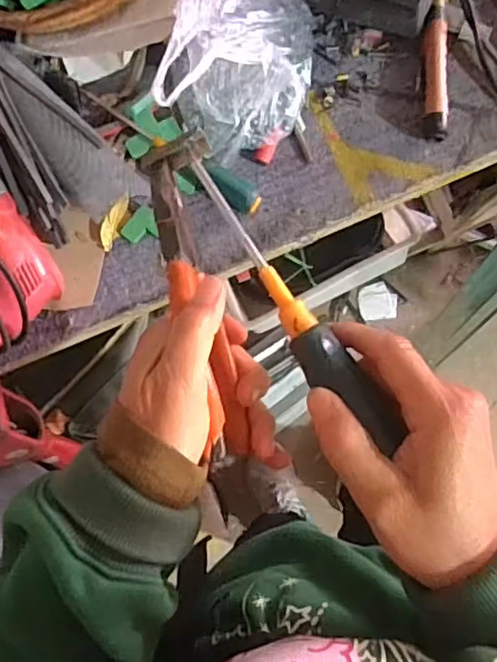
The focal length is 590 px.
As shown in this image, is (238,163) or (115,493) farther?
(238,163)

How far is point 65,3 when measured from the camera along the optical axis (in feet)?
1.881

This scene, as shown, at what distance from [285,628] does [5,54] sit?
591mm

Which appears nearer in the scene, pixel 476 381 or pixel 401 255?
pixel 401 255

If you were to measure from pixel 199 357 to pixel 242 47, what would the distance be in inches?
15.96

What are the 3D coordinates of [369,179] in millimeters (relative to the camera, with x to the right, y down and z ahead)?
(130, -163, 637)

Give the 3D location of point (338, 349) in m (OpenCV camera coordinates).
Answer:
(0.046, 0.009, 0.303)

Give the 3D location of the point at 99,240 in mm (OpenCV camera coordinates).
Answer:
(-162, -99, 641)

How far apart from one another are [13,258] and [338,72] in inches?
15.74

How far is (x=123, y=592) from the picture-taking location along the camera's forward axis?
262mm

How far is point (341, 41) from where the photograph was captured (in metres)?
0.652

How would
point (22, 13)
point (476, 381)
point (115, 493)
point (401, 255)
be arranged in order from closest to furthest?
point (115, 493), point (22, 13), point (401, 255), point (476, 381)

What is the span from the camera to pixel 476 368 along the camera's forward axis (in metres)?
1.324

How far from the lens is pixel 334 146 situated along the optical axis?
64.2 cm

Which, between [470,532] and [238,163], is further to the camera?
[238,163]

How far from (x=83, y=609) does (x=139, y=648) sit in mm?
48

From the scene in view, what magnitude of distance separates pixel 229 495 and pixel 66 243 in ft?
2.876

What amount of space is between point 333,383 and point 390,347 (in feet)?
0.109

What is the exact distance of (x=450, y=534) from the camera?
0.270 m

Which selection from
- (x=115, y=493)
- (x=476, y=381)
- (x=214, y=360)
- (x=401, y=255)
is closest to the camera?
(x=115, y=493)

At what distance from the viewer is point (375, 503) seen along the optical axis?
0.275 metres

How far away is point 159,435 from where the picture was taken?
26.8 centimetres

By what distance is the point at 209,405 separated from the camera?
29.4 centimetres
